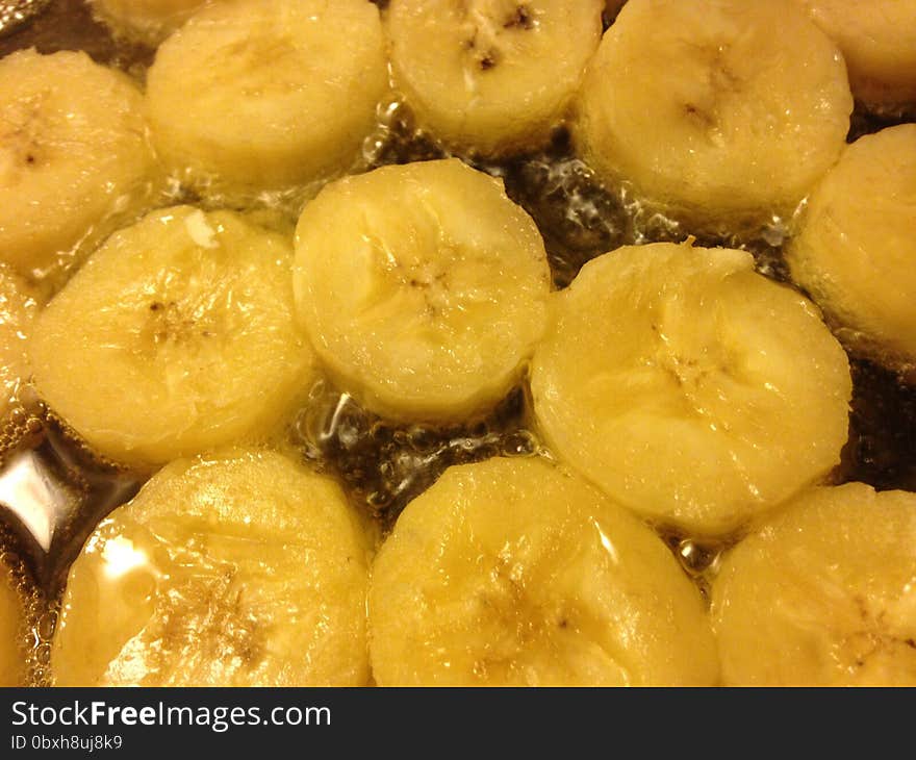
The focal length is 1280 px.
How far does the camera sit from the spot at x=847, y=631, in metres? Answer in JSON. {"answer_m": 0.113}
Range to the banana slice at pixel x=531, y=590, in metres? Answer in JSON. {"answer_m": 0.115}
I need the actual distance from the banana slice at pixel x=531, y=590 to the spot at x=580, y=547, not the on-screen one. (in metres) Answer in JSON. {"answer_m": 0.006}
